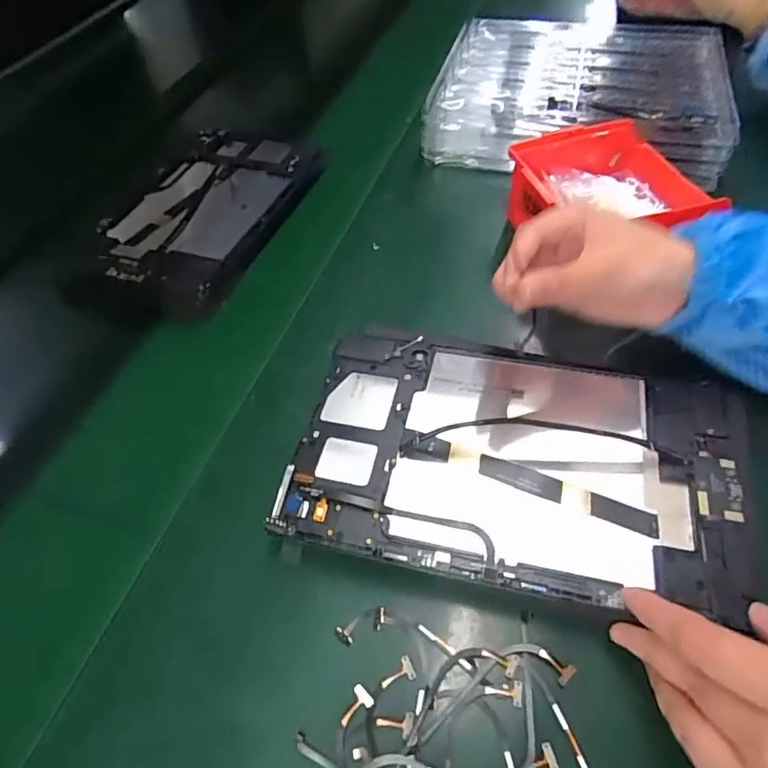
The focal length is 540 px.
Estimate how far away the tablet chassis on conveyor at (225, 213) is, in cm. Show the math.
Endpoints: (260, 137), (129, 303)
Actual size: about 21.2 cm
Apparent size = sqrt((260 - 129)^2 + (303 - 137)^2) = 211 px
Depth = focal length * actual size / apparent size = 540 * 21.2 / 211 = 54.3 cm
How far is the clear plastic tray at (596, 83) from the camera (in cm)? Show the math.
Endpoints: (427, 95), (740, 123)
Actual size: about 33.7 cm
Apparent size = sqrt((740 - 427)^2 + (123 - 95)^2) = 314 px
Depth = focal length * actual size / apparent size = 540 * 33.7 / 314 = 58.0 cm
